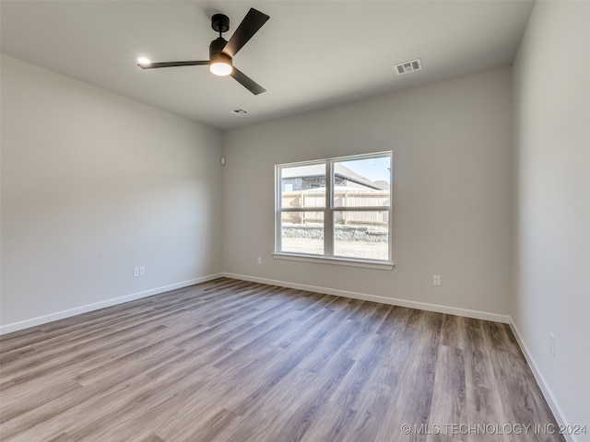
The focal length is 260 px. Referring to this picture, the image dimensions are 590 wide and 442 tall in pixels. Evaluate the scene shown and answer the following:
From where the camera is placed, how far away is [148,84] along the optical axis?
3361mm

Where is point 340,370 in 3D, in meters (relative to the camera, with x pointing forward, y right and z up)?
(2.10, 0.36, -1.19)

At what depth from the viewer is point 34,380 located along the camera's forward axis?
196cm

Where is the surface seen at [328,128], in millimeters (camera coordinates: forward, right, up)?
(4105, 524, 1442)

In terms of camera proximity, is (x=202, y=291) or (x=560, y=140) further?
(x=202, y=291)

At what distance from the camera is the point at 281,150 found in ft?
15.0

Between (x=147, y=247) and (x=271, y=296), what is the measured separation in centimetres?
204

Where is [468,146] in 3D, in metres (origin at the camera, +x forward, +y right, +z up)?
(3.14, 2.07, 0.88)

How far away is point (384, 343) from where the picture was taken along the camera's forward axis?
2.52 meters

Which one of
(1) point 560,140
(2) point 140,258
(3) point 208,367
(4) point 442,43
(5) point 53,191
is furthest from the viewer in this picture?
(2) point 140,258

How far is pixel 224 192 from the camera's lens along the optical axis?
529 centimetres

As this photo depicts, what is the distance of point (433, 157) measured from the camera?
3334mm

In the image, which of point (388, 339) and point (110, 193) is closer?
point (388, 339)

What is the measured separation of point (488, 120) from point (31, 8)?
448 centimetres

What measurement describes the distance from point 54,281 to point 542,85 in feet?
16.6

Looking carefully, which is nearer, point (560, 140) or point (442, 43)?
point (560, 140)

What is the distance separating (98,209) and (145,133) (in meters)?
1.31

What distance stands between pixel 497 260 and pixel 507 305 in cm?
51

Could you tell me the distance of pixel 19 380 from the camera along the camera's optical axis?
6.43 feet

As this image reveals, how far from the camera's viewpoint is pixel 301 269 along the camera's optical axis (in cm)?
440

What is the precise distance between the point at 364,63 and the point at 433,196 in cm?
178

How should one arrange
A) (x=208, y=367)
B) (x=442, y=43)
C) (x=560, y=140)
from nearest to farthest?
(x=560, y=140) < (x=208, y=367) < (x=442, y=43)

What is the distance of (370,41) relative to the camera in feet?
8.30
